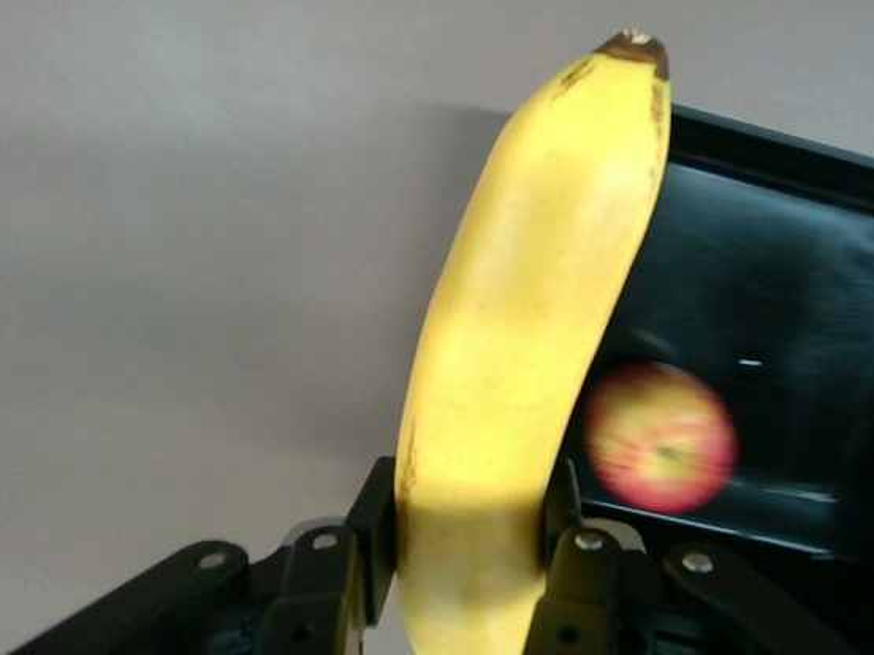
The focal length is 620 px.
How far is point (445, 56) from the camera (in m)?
0.332
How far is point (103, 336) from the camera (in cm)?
36.5
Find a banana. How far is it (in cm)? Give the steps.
Position in the image: (537, 307)
Endpoints: (427, 316), (590, 361)
Size in the image = sqrt((590 - 427)^2 + (361 - 316)^2) = 169 px
True size ≈ 3.6 cm
Distance from the camera = focal length * true size / size in the image = 620 * 3.6 / 169 = 13.2 cm
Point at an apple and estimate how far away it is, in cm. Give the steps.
Position in the image: (661, 437)
Endpoints: (590, 401), (727, 477)
Size in the image = sqrt((727 - 590)^2 + (477 - 401)^2) = 157 px
True size ≈ 8.0 cm
Distance from the camera = focal length * true size / size in the image = 620 * 8.0 / 157 = 31.6 cm
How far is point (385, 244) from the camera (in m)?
0.353
